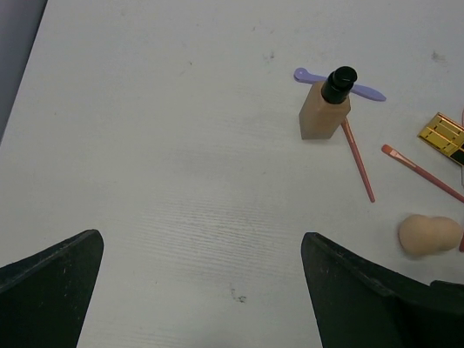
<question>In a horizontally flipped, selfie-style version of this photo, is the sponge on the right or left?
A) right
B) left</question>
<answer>B</answer>
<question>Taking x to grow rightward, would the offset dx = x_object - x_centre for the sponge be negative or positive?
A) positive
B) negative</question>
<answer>A</answer>
